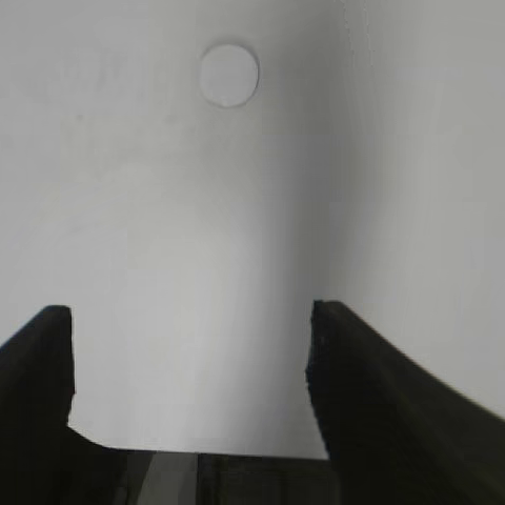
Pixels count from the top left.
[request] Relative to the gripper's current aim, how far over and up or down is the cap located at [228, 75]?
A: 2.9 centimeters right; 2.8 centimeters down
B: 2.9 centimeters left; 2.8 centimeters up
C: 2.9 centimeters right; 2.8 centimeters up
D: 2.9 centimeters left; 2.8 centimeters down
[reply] C
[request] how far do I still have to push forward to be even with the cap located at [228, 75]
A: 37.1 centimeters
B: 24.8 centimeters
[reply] B
